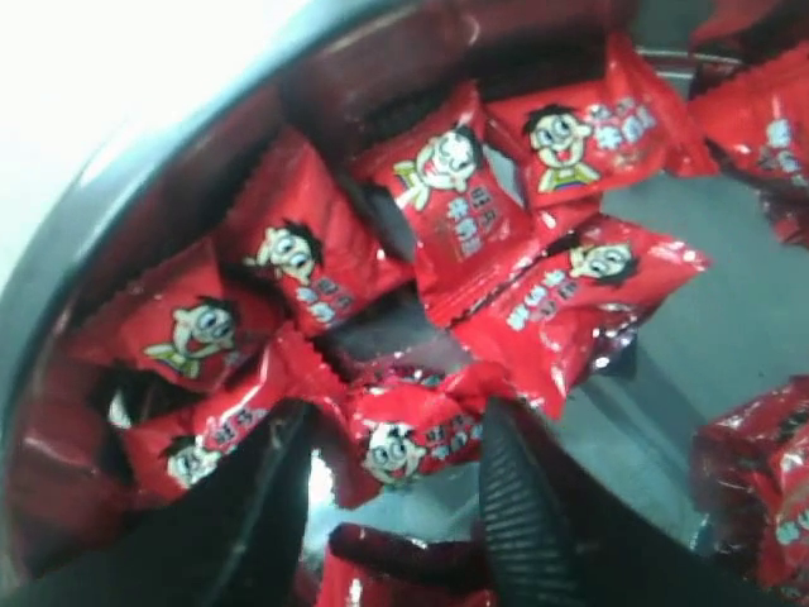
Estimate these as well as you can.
**Question:** what's the side-to-side gap from the fingers to the red candy @ <293, 230>
Measure in millimeters.
**Answer:** left: 19

**Question:** Estimate the camera's range to the red candy @ <293, 230>. Measure in millimeters. Just the number.
**Answer:** 111

**Question:** As viewed from the wrist camera, by how much is the red candy @ <293, 230> above or below the gripper's line? Measure in millimeters.
**Answer:** up: 41

